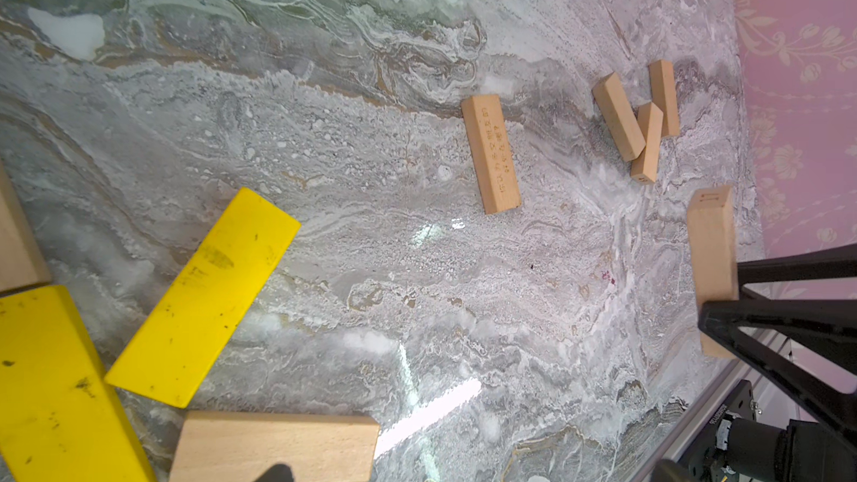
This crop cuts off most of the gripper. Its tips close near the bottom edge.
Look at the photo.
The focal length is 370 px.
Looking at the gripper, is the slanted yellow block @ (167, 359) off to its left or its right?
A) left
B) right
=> A
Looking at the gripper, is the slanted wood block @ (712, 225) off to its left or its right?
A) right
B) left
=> A
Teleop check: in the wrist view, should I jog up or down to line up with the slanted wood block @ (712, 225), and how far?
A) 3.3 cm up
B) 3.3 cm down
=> A
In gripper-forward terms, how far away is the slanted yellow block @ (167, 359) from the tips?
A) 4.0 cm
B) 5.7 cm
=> B
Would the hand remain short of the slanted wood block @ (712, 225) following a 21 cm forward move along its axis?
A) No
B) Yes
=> A
